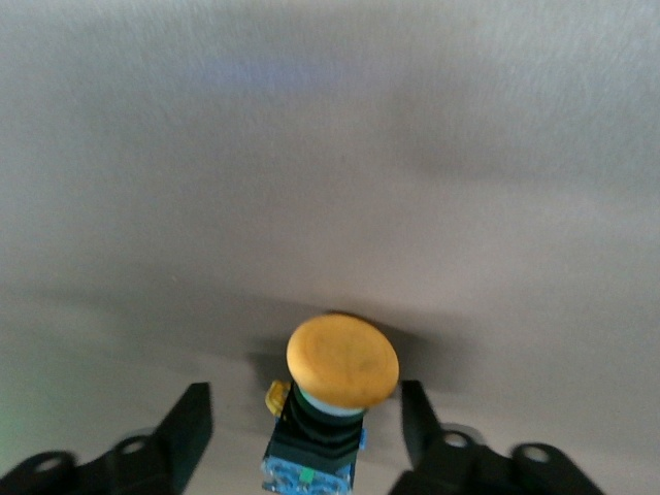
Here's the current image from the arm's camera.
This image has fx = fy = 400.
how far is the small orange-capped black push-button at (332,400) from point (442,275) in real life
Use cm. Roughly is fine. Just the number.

6

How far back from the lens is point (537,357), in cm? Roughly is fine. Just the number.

14

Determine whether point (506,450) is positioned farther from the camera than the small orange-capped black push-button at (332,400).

Yes.

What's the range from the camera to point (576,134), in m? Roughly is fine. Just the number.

0.11

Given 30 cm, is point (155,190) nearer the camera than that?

Yes.

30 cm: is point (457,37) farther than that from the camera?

No.

